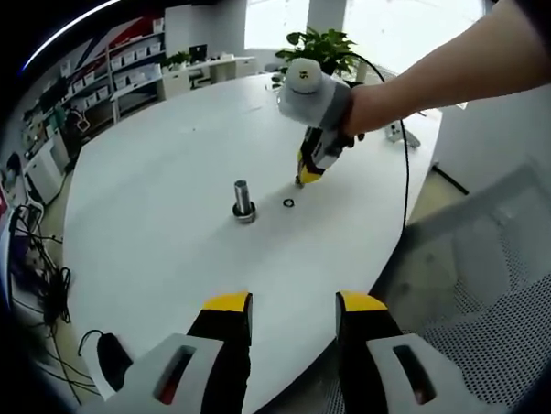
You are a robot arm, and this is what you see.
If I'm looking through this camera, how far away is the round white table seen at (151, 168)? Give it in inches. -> approximately 15.7 inches
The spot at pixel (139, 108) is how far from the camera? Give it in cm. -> approximately 338.8 centimeters
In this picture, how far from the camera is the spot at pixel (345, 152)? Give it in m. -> approximately 0.440 meters
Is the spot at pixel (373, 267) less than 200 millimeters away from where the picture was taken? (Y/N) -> N
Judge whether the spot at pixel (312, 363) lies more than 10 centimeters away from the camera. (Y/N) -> Y
